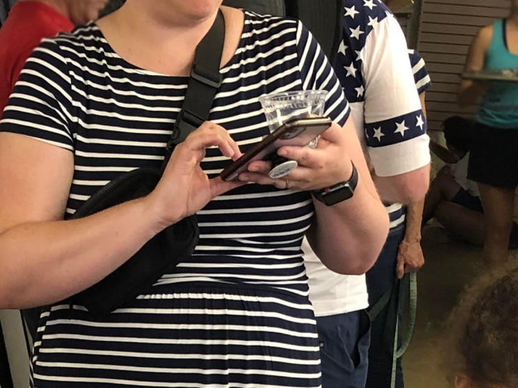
How far apart are the woman's smartphone at (275, 143) and the star-print sleeve at (392, 104) in real space, point to point in feet? 2.7
For my depth test, please say which of the woman's smartphone at (275, 143) and the star-print sleeve at (392, 104) is the farther object. star-print sleeve
Find the depth of the point at (300, 158). (in feet) 6.1
The point at (97, 53) is how far from the camera in feet? 6.2
In this image, is the point at (107, 61) over 10 ft away from the camera? no
